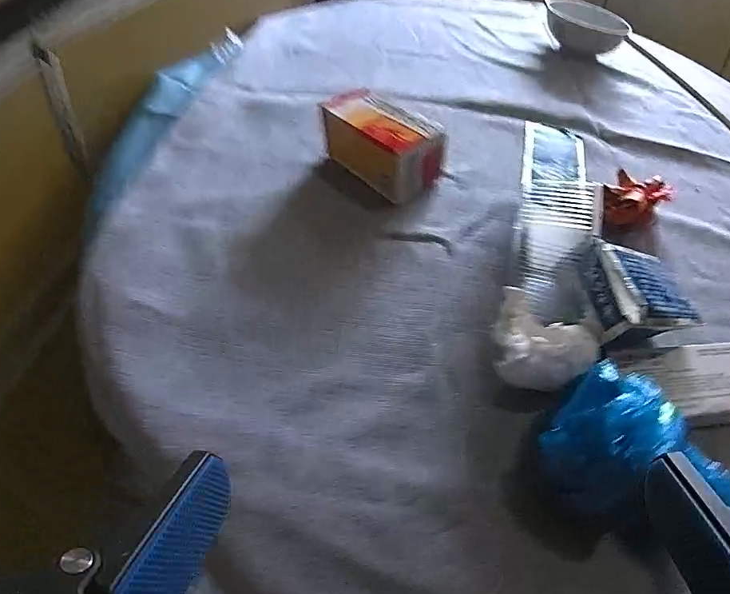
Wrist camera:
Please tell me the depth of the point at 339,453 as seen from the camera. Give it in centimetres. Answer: 22.7 cm
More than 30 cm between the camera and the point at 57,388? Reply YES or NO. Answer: YES
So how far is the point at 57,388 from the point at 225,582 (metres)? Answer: 0.343 m
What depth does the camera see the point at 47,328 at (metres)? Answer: 0.410 m
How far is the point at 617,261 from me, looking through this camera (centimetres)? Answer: 23.3 cm
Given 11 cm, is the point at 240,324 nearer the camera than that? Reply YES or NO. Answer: NO
